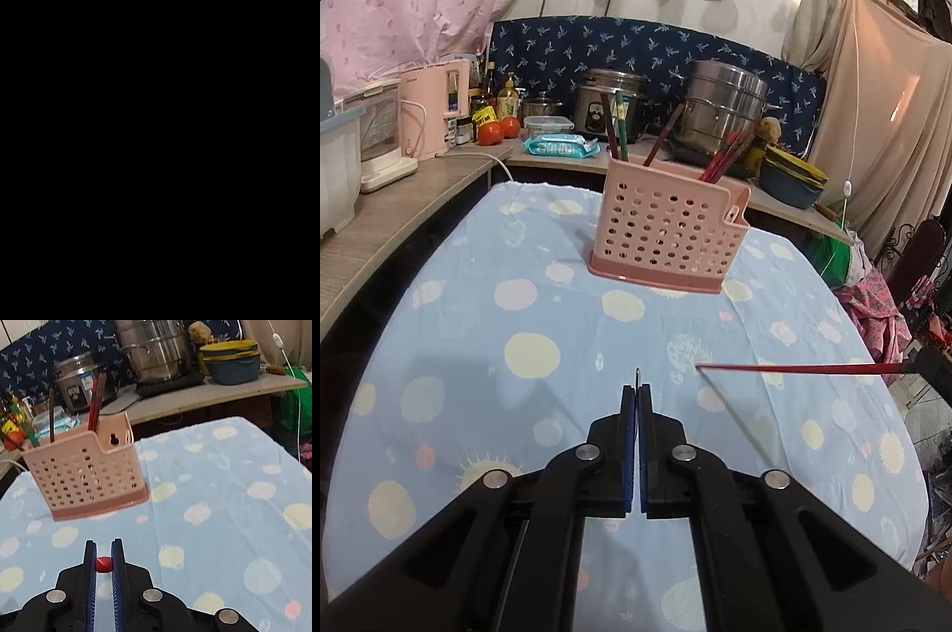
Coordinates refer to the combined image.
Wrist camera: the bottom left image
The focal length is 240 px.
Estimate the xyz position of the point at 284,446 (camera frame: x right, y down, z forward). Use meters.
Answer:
(0.557, -0.126, 0.942)

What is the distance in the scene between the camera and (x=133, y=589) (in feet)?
0.262

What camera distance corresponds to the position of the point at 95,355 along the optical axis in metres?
0.996

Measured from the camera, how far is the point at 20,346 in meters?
1.090

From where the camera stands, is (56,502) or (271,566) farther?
(56,502)

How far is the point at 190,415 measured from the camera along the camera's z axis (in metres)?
0.876

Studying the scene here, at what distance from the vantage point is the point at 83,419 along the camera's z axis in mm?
957

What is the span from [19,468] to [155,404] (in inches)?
20.66

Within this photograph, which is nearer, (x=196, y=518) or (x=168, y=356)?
(x=196, y=518)

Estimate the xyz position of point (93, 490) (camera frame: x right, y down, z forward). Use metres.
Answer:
(-0.104, 0.023, 0.400)

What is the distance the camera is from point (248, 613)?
0.699 ft

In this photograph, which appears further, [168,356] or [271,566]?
[168,356]

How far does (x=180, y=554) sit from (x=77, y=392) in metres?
0.900

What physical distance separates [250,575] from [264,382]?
765 millimetres

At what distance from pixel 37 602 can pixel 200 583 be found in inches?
9.12

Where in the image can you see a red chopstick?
[103,564]

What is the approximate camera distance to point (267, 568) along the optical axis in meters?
0.253

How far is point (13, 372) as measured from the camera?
3.849ft
